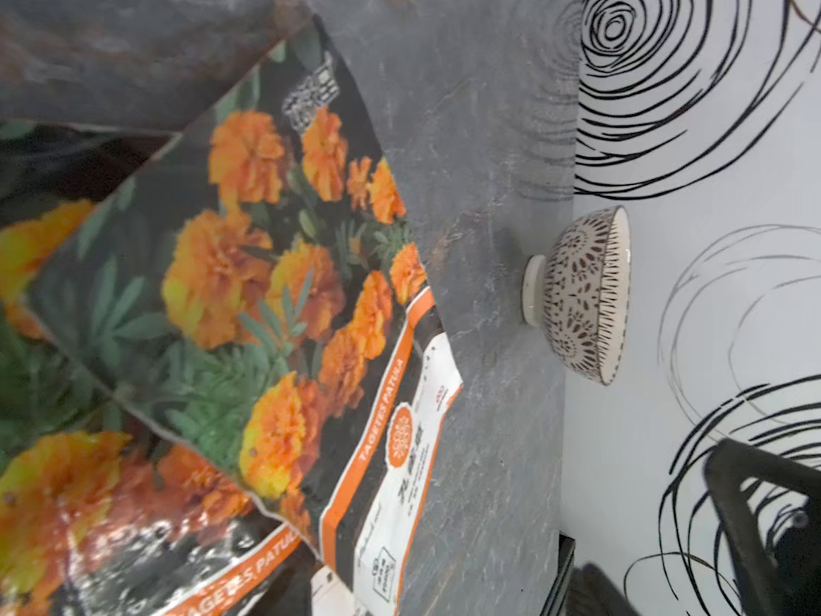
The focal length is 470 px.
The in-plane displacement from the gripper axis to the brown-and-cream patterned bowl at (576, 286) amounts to 83 millimeters to the right and 31 millimeters down.
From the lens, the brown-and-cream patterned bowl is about 284 millimeters away.
